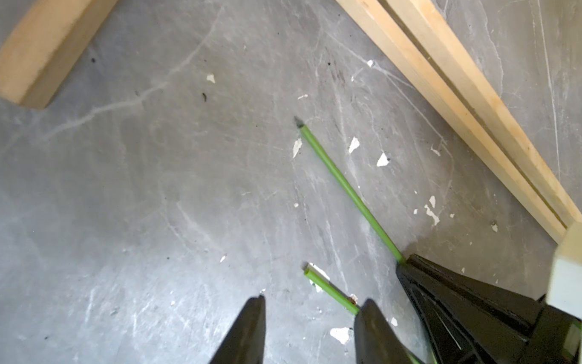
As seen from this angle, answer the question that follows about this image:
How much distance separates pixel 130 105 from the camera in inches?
5.16

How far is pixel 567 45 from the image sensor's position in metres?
0.310

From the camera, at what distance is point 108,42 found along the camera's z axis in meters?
0.124

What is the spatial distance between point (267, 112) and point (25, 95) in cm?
9.8

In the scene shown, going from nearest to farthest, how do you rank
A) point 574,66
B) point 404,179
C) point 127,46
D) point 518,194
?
1. point 127,46
2. point 404,179
3. point 518,194
4. point 574,66

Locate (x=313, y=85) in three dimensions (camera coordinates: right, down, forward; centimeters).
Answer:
(1.4, -5.6, 17.0)

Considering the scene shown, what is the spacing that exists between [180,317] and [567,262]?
17.5cm

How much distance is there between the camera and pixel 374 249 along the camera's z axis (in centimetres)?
21.2

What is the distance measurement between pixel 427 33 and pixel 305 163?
9.8 cm

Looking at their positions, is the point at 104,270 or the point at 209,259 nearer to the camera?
the point at 104,270

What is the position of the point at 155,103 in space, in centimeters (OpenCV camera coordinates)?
(-6.4, -3.5, 13.5)

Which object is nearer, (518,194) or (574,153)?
(518,194)

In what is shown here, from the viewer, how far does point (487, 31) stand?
24.0cm

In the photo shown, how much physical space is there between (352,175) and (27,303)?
17.1 cm

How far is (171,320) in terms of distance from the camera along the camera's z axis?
155 mm

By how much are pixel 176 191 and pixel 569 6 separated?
0.462 meters

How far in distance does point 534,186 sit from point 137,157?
1.054ft

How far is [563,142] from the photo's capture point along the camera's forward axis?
33.3cm

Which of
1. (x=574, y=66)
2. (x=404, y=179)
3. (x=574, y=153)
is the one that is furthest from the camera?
(x=574, y=153)

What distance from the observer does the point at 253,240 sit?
0.552ft

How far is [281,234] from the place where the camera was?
0.576ft

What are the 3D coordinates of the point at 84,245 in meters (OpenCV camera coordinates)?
(-0.090, 0.025, 0.133)

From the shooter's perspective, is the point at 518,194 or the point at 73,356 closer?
the point at 73,356
